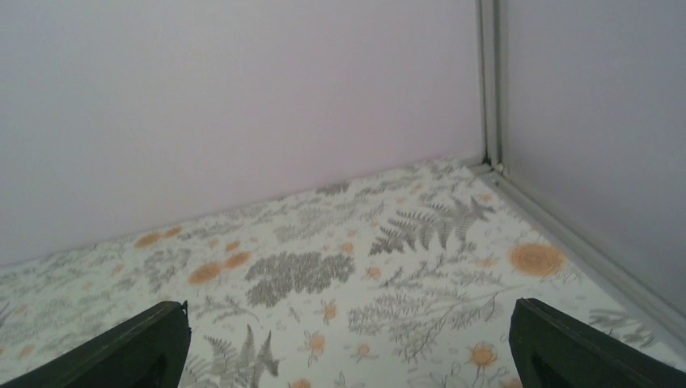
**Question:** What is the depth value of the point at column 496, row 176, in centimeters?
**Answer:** 50.6 centimeters

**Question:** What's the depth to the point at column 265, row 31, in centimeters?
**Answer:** 45.6 centimeters

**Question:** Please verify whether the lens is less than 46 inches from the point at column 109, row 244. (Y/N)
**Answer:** Y

